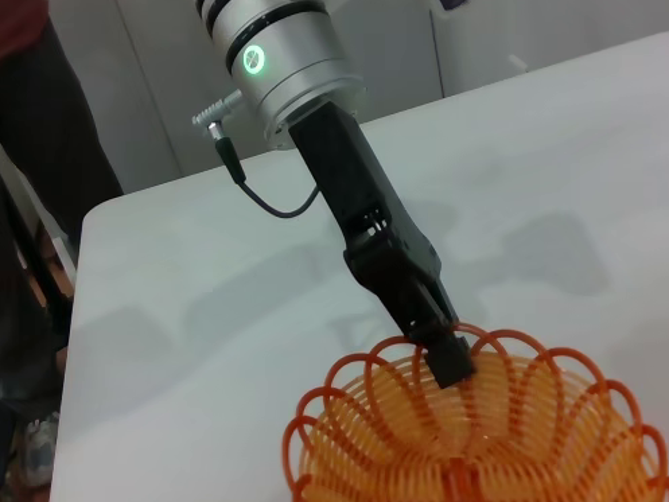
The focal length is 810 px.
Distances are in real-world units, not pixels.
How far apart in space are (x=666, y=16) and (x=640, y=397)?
750 mm

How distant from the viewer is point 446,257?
559 mm

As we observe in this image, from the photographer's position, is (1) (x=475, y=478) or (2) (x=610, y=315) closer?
(1) (x=475, y=478)

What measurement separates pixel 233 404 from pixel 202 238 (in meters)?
0.214

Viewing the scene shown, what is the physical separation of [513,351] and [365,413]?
12.4 cm

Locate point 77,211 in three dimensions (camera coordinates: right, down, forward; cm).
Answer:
(-49.2, -7.5, 155.4)

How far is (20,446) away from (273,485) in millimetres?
1350

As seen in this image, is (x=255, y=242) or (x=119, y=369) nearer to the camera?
(x=119, y=369)

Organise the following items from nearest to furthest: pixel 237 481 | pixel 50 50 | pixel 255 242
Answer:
pixel 237 481 → pixel 255 242 → pixel 50 50

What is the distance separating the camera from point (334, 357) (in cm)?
48.9

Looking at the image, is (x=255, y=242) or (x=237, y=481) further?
(x=255, y=242)

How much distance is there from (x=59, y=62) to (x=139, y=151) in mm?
691

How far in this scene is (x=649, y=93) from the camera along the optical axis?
0.712 meters

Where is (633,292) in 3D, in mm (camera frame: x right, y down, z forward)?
(175, 25, 488)

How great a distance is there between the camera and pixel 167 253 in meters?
0.645

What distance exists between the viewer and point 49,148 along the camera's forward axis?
1.455 metres

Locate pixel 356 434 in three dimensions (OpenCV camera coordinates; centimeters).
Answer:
(1.0, 8.2, 36.3)

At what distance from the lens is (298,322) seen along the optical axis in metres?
0.529

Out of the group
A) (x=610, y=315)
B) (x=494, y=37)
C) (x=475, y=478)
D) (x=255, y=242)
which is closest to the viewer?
(x=475, y=478)

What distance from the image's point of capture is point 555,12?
137.4 centimetres

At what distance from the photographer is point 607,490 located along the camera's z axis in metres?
0.321

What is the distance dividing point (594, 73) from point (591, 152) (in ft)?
0.537

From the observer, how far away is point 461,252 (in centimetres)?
56.1
